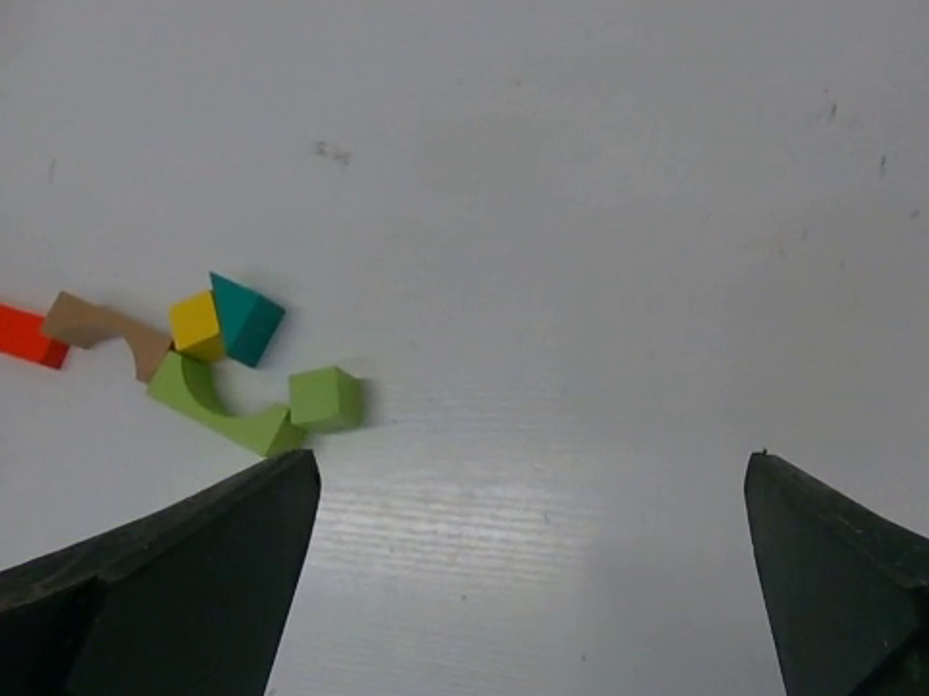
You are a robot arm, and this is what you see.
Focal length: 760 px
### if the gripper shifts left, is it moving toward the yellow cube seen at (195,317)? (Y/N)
Y

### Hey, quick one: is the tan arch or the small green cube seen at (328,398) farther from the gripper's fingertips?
the tan arch

